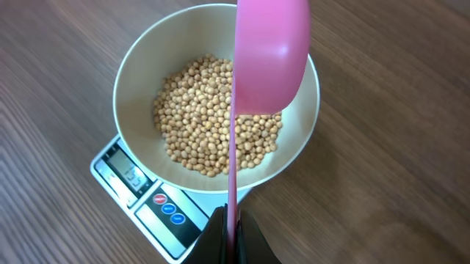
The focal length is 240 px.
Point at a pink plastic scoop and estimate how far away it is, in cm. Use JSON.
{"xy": [273, 20], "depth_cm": 10.3}
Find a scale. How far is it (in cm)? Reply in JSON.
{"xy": [169, 212], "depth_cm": 24.7}
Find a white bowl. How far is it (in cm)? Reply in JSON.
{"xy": [193, 33], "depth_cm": 23.6}
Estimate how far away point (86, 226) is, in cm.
26.4
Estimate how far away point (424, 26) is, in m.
0.323
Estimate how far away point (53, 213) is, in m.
0.270
